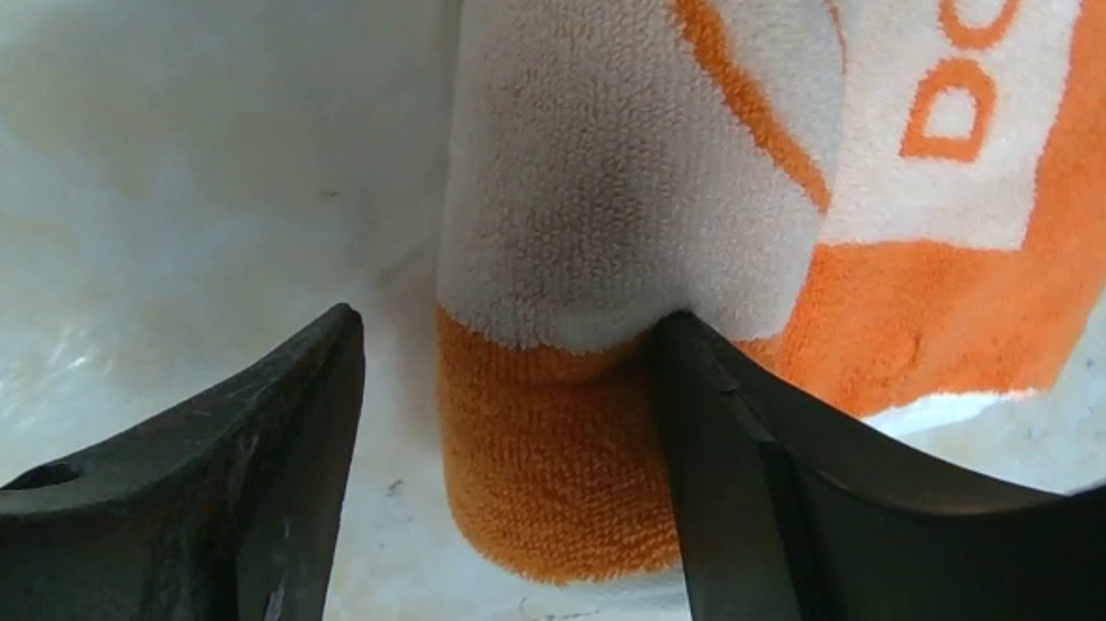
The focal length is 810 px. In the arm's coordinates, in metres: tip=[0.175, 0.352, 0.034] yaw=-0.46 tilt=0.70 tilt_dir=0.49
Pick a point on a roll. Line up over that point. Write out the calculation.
Roll: pixel (582, 446)
Spot straight below the gripper: (512, 318)
Error right in the image ~ 0.004 m
Error up in the image ~ -0.016 m
Image right, in the arm's axes = (cos(yaw), sin(yaw)) = (cos(-0.46), sin(-0.46)) = (0.896, -0.444)
Image up, in the arm's axes = (-sin(yaw), cos(yaw)) = (0.444, 0.896)
Move = error right * image right + error up * image up = 0.004 * (0.896, -0.444) + (-0.016) * (0.444, 0.896) = (-0.004, -0.016) m
Target = tip + move = (0.175, 0.352) + (-0.004, -0.016) = (0.171, 0.336) m
Distance to move = sqrt((-0.004)**2 + (-0.016)**2) = 0.016 m
Lined up already (within 0.02 m)? 0.016 < 0.02, so yes
